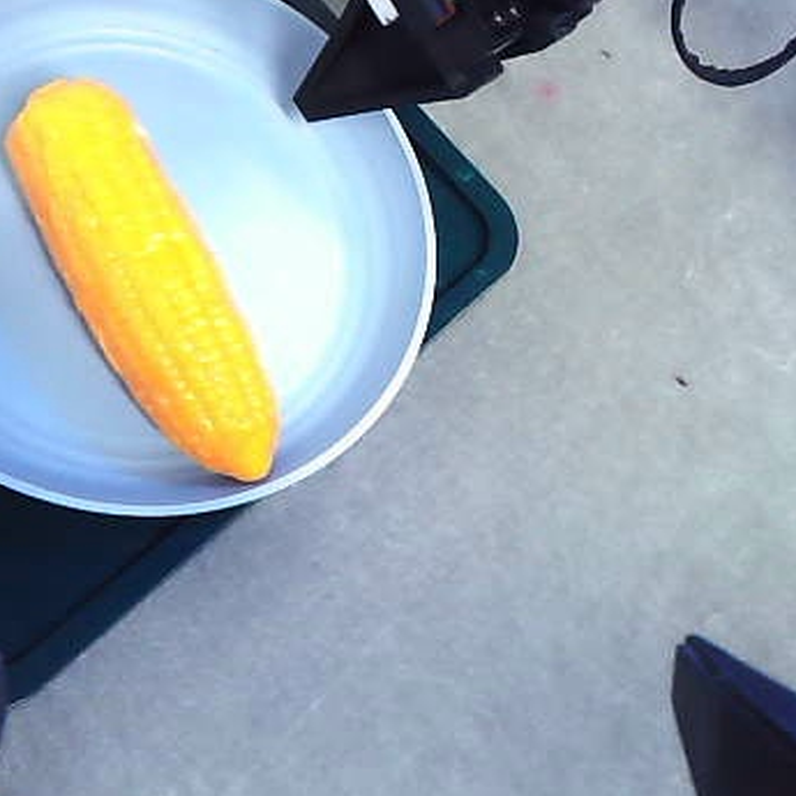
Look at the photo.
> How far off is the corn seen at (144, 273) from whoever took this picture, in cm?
~32.5 cm
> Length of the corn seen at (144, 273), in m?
~0.145 m
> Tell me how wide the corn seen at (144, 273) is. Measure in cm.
~4.7 cm
